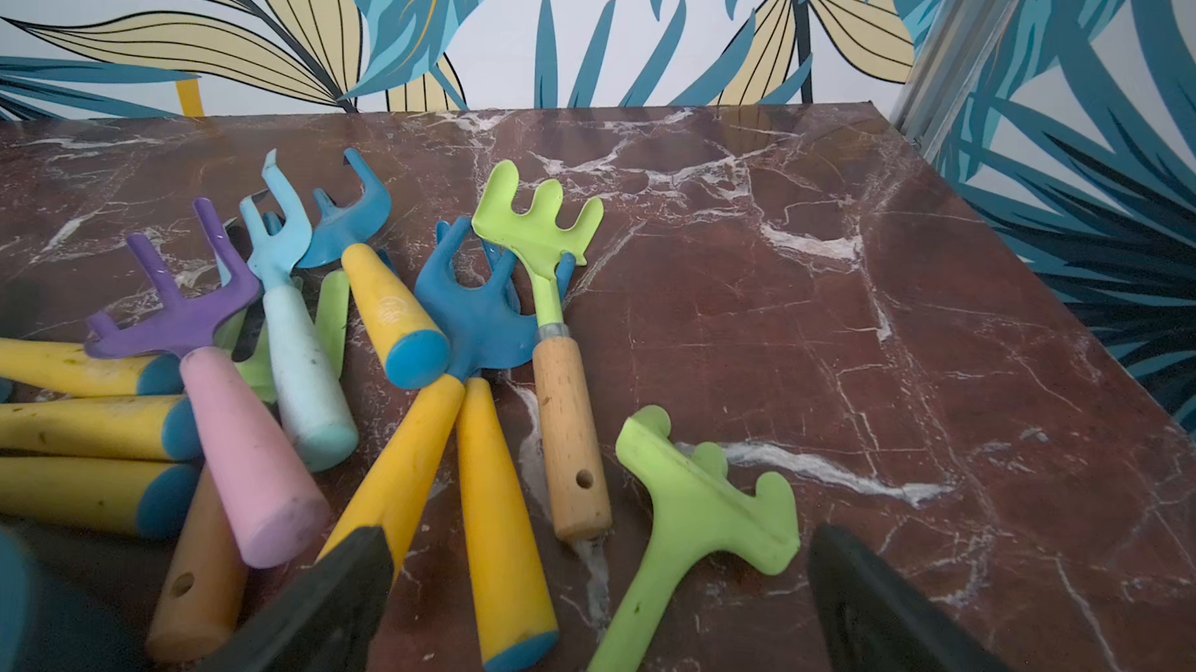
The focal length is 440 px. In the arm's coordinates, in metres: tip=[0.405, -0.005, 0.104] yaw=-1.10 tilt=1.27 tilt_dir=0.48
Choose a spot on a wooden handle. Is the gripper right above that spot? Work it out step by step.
Wooden handle: pixel (574, 458)
Spot straight below the gripper: (596, 634)
Gap right in the picture: about -0.010 m
Gap up in the picture: about 0.053 m
Picture right, in the arm's axes = (cos(yaw), sin(yaw)) = (cos(-1.10), sin(-1.10)) = (0.454, -0.891)
Picture up, in the arm's axes = (-sin(yaw), cos(yaw)) = (0.891, 0.454)
Move = gap right * picture right + gap up * picture up = -0.010 * (0.454, -0.891) + 0.053 * (0.891, 0.454) = (0.043, 0.033) m
Target = tip + move = (0.405, -0.005) + (0.043, 0.033) = (0.448, 0.028) m
Distance to move = sqrt(0.043^2 + 0.033^2) = 0.054 m
Lined up (within 0.02 m)? 0.054 >= 0.02, so no
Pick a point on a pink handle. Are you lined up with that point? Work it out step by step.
Pink handle: pixel (271, 496)
Spot straight below the gripper: (596, 634)
Gap right in the picture: about -0.110 m
Gap up in the picture: about 0.029 m
Picture right, in the arm's axes = (cos(yaw), sin(yaw)) = (cos(-1.10), sin(-1.10)) = (0.454, -0.891)
Picture up, in the arm's axes = (-sin(yaw), cos(yaw)) = (0.891, 0.454)
Move = gap right * picture right + gap up * picture up = -0.110 * (0.454, -0.891) + 0.029 * (0.891, 0.454) = (-0.024, 0.111) m
Target = tip + move = (0.405, -0.005) + (-0.024, 0.111) = (0.381, 0.106) m
Distance to move = sqrt((-0.024)^2 + 0.111^2) = 0.114 m
Lined up (within 0.02 m)? 0.114 >= 0.02, so no
